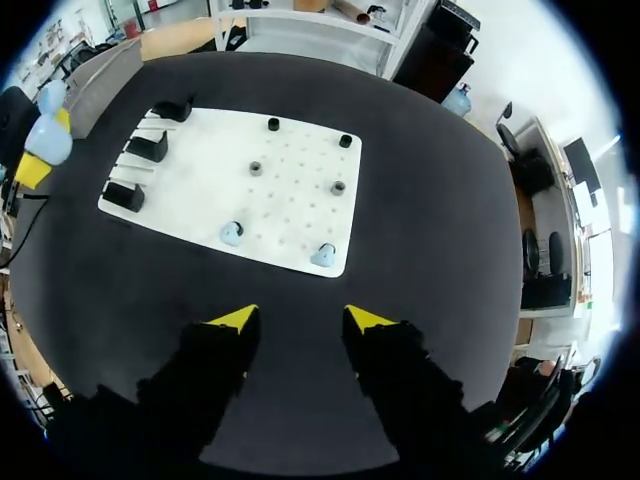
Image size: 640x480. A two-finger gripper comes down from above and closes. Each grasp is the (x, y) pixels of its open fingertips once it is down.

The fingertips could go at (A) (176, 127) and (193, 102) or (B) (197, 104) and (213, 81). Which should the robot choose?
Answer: A

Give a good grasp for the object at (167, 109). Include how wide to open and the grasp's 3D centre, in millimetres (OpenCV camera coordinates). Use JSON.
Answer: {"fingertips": [[170, 129], [183, 100]], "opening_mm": 52, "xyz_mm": [-162, -148, 195]}

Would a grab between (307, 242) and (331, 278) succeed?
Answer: Yes

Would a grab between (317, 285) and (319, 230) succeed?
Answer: Yes

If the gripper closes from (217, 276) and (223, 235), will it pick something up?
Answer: No

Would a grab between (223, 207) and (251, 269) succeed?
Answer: Yes

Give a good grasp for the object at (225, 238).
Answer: [[215, 235], [255, 236]]

